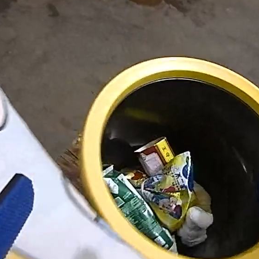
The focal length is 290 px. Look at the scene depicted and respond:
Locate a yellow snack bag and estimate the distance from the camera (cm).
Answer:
(170,187), 42.8 cm

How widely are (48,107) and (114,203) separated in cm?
65.4

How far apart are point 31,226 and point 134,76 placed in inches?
8.55

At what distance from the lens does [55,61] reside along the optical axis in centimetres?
94.6

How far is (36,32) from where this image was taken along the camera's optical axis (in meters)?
0.995

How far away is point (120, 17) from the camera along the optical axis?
1142mm

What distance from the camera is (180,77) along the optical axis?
1.210 feet

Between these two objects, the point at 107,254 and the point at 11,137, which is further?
the point at 11,137

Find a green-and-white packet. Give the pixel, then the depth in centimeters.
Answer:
[135, 204], 41.9 centimeters

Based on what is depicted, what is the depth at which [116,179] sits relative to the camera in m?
0.419

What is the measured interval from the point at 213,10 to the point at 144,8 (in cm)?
40.5

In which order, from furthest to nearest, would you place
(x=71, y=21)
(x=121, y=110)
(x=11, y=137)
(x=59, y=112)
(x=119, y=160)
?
(x=71, y=21) > (x=59, y=112) > (x=119, y=160) > (x=121, y=110) > (x=11, y=137)

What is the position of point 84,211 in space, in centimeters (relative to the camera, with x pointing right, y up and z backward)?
(-3.4, -6.3, -20.8)

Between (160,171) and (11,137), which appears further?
(160,171)

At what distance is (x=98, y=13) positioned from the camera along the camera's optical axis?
1124 millimetres

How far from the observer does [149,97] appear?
0.374m

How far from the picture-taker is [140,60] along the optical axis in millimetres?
1041

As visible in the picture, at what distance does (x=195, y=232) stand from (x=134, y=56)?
0.755 m

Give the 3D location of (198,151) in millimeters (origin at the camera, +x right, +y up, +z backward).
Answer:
(117, -39, -477)
